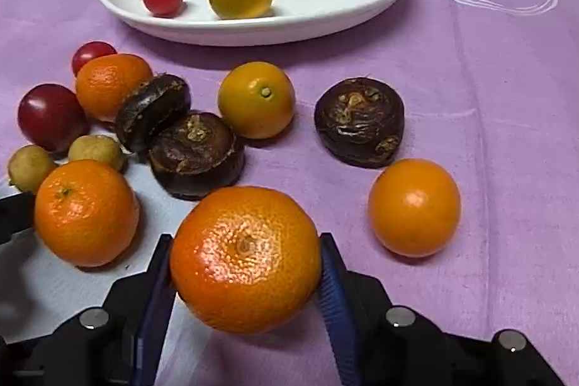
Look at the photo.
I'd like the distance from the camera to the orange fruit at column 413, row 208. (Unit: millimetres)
127 millimetres, roughly.
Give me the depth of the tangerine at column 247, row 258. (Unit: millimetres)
That's 96 millimetres.
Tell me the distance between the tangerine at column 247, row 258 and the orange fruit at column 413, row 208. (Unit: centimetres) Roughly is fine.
I get 7 centimetres.
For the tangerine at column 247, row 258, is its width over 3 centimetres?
Yes
